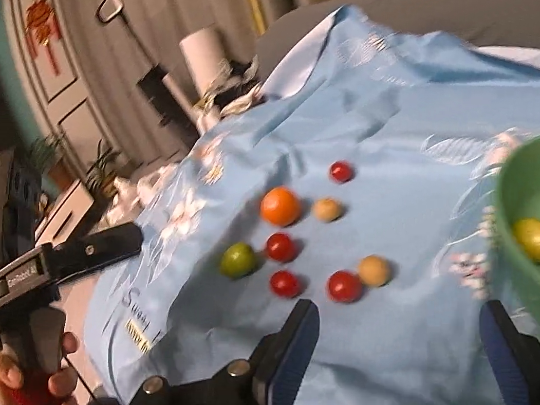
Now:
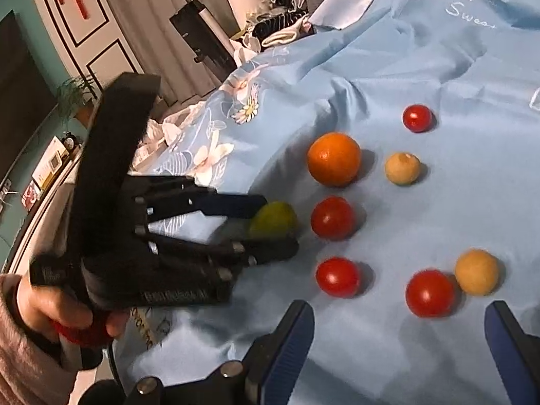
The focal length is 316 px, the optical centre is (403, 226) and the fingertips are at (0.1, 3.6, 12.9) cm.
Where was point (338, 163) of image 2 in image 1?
[283, 210]
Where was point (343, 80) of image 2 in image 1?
[287, 146]
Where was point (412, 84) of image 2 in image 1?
[335, 146]
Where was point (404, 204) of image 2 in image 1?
[329, 233]
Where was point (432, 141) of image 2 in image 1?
[350, 188]
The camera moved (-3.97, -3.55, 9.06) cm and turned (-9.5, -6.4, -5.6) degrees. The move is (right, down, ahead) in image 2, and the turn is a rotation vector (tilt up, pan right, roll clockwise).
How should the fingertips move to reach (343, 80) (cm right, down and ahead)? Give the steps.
Match in image 1: (287, 146)
Lens distortion: too large to triangulate
Depth ~ 30.5 cm
Right of the camera ~ -6.3 cm
Down from the camera ~ -15.4 cm
From the fingertips = (right, down, depth) - fingertips = (-6.3, -15.4, 30.5) - (0.1, 3.6, 12.9) = (-6.4, -19.0, 17.6) cm
Would the fingertips close on that exact spot? no
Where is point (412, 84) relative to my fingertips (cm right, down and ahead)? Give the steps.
Match in image 1: (335, 146)
Lens distortion: too large to triangulate
Depth ~ 28.5 cm
Right of the camera ~ 0.9 cm
Down from the camera ~ -13.9 cm
From the fingertips = (right, down, depth) - fingertips = (0.9, -13.9, 28.5) - (0.1, 3.6, 12.9) = (0.8, -17.5, 15.6) cm
Would the fingertips close on that exact spot? no
